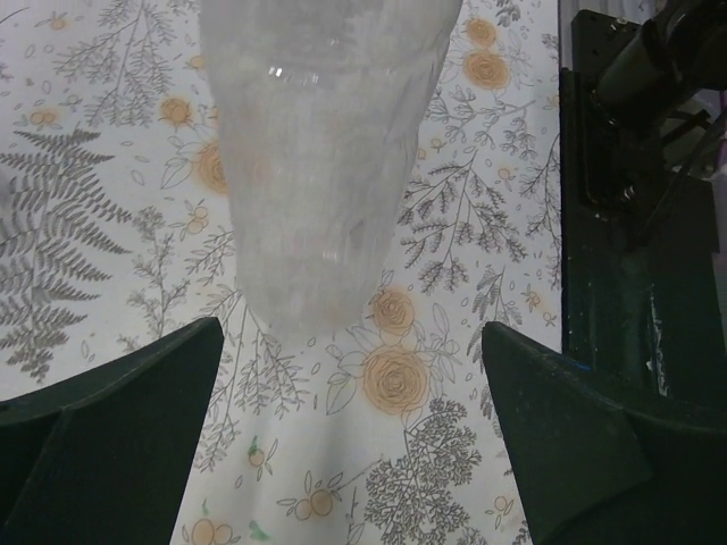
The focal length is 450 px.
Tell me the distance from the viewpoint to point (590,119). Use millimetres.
~353 millimetres
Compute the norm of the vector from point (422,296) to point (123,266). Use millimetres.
~181 millimetres
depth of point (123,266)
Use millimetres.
~259 millimetres
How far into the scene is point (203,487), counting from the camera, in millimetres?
~229 millimetres
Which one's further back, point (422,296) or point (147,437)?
point (422,296)
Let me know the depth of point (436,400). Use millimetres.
~264 millimetres
